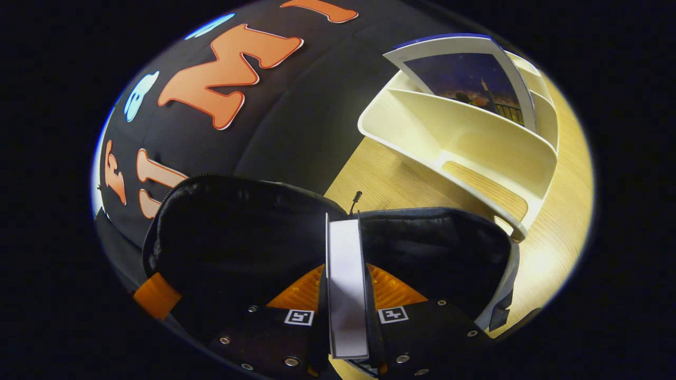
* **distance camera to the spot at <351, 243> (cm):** 14.4
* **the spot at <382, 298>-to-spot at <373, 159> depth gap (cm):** 35.9
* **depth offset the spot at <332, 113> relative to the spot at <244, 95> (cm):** 12.7
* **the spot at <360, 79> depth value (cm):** 39.0
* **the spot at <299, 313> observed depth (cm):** 6.5
